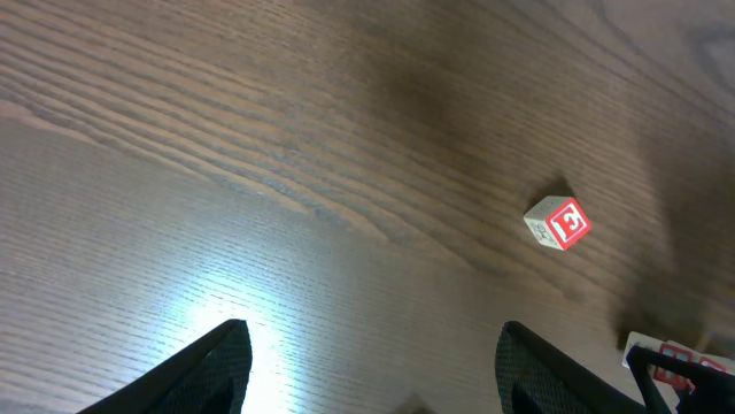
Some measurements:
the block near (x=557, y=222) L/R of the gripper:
right
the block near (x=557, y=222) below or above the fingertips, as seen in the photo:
above
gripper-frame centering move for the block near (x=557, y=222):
14.1 cm to the right and 6.1 cm down
